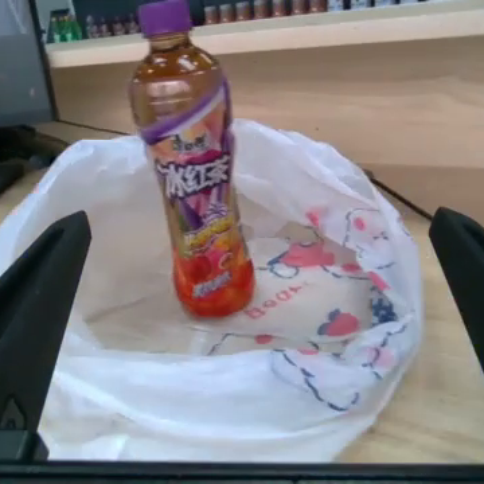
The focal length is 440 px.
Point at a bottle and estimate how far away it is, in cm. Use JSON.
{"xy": [180, 89], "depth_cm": 25.6}
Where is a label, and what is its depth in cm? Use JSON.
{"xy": [188, 140], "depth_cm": 26.6}
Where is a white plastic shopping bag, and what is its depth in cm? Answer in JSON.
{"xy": [261, 385], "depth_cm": 24.8}
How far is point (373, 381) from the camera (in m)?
0.236
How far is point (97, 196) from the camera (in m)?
0.352
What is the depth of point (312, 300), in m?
0.347
